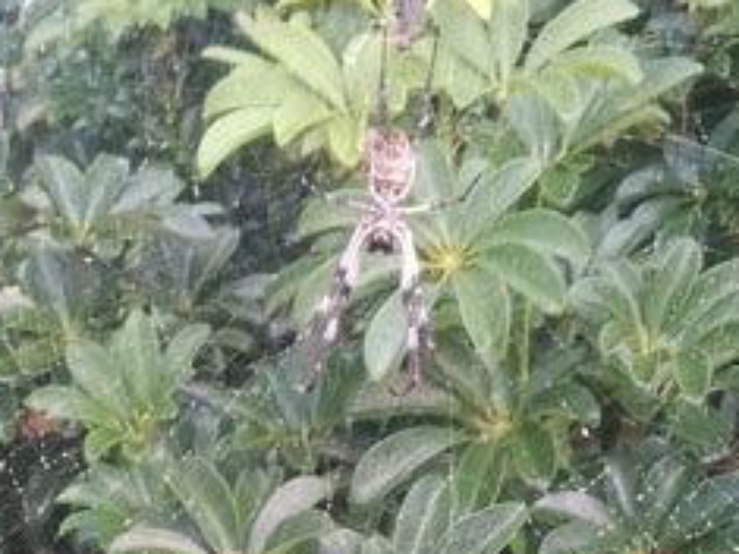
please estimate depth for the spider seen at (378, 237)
63.4 centimetres
